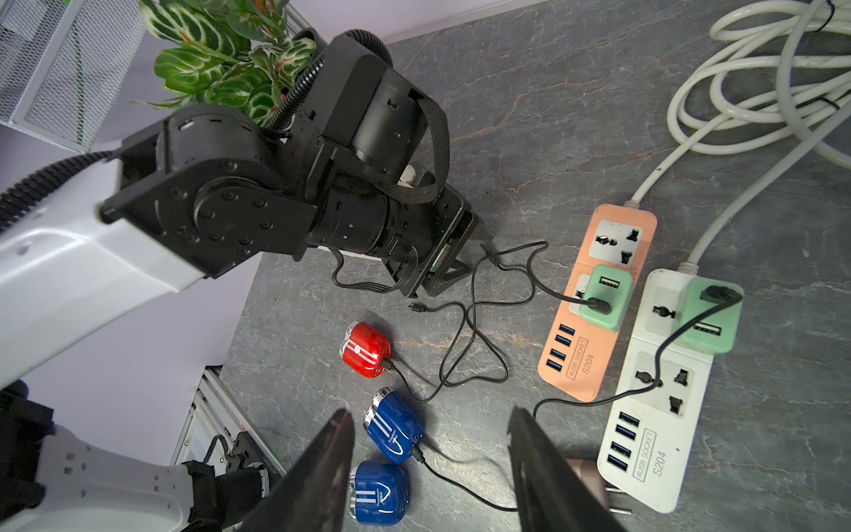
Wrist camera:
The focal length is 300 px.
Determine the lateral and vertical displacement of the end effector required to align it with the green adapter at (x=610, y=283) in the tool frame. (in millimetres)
Right 140 millimetres, then down 32 millimetres
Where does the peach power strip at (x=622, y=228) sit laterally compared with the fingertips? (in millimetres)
Right 166 millimetres
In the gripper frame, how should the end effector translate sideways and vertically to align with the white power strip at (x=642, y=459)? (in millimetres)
Right 154 millimetres, then down 129 millimetres
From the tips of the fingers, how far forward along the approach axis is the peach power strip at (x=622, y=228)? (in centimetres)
18.0 centimetres
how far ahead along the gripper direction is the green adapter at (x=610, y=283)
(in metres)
0.137 metres
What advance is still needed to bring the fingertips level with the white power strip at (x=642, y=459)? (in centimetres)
7.1 centimetres
